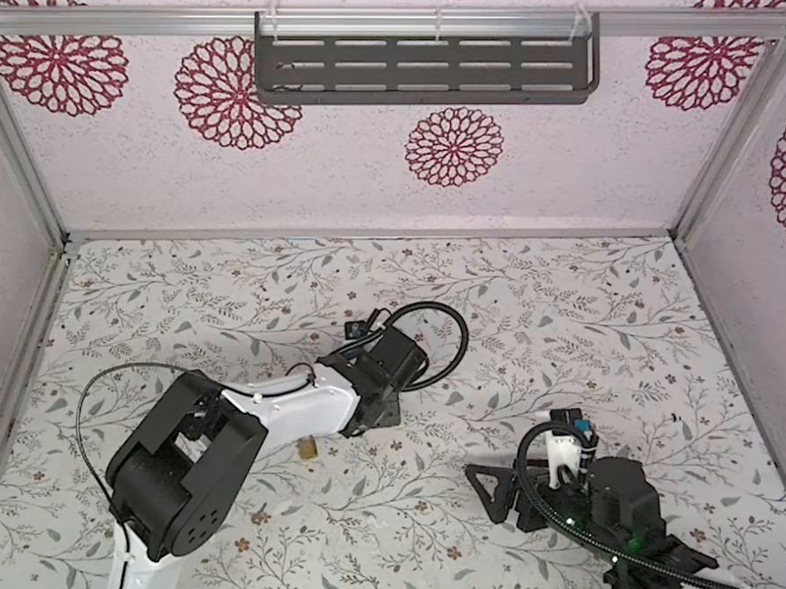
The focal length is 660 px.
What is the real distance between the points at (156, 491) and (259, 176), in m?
0.75
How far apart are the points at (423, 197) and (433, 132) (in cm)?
14.1
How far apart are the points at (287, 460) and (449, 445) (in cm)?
23.7
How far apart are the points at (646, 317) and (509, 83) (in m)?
0.47
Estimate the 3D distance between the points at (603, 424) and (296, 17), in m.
0.75
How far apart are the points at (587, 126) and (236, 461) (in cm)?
87.8
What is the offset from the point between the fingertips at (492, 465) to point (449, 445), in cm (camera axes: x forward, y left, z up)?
10.0, 4.0, 0.3
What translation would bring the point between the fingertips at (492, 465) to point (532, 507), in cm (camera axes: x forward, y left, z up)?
-10.4, -2.2, -2.3
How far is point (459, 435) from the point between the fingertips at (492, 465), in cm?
11.3
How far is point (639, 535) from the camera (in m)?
0.67
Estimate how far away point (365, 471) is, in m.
0.94
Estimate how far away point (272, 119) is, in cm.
109.7
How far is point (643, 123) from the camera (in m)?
1.11
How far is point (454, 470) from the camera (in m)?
0.94
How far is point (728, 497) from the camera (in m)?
0.92
